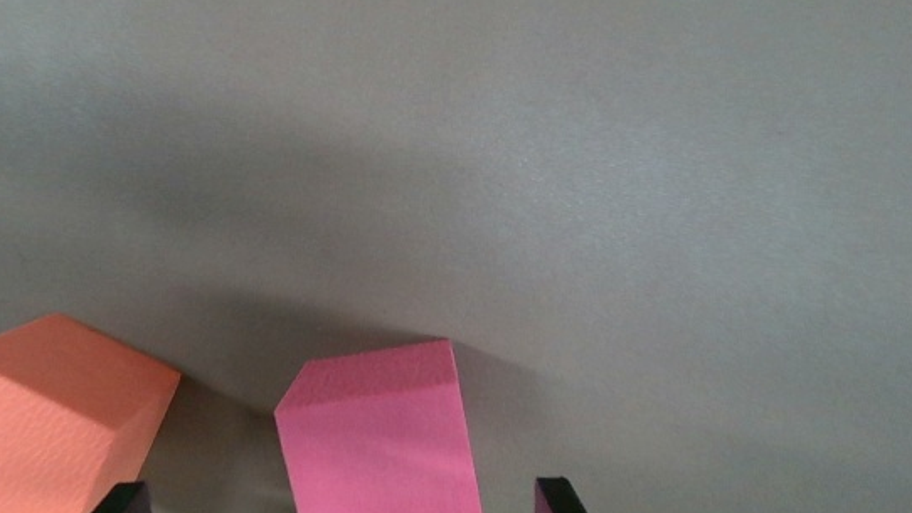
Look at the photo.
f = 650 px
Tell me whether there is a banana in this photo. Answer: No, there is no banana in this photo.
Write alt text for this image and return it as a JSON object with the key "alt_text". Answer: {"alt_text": "Close view of an orange block and a pink block on a grey surface, with dark gripper tips at the bottom edge"}
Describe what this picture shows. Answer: An orange block and a pink block sit on a plain grey surface, with the dark tips of a gripper visible at the bottom edge.
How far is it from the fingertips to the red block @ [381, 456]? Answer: Roughly 0.042 meters.
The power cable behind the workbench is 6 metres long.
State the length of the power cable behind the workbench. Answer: The power cable is 6 metres long.
